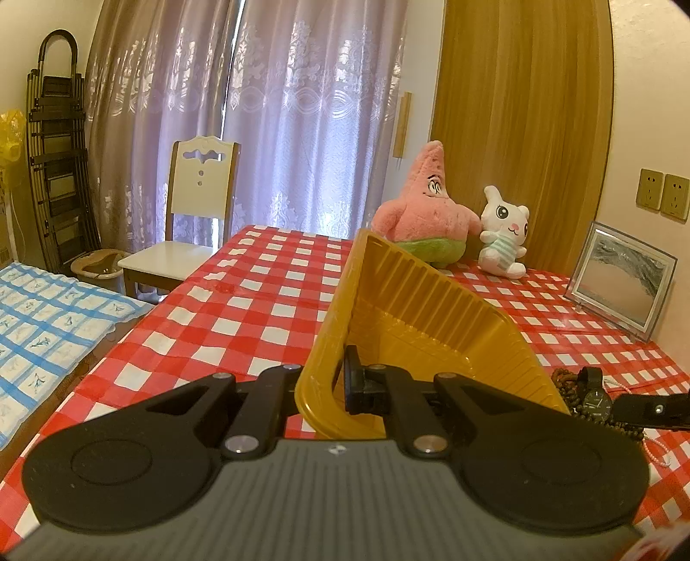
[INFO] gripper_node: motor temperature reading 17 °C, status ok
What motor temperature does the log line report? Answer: The log line reports a motor temperature of 17 °C.
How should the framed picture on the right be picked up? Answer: Gently, by the edges of its frame
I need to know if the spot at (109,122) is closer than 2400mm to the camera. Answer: yep
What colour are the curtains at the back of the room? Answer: Pale purple
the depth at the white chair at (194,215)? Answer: about 1499mm
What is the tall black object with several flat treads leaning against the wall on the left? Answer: A folded step ladder
